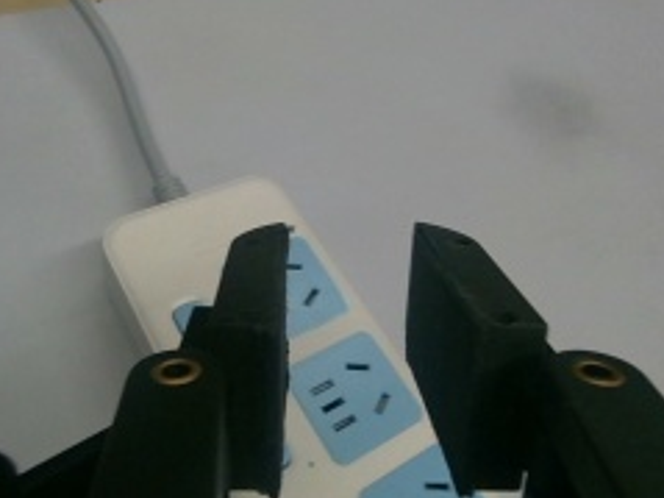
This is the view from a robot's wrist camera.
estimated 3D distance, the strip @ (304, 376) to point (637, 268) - 7.5 inches.
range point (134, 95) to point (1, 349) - 4.8 inches.
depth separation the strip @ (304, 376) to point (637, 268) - 4.2 inches.
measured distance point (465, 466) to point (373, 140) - 9.2 inches.
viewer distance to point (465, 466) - 3.2 inches.
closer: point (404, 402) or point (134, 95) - Point (404, 402).
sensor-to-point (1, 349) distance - 7.9 inches.
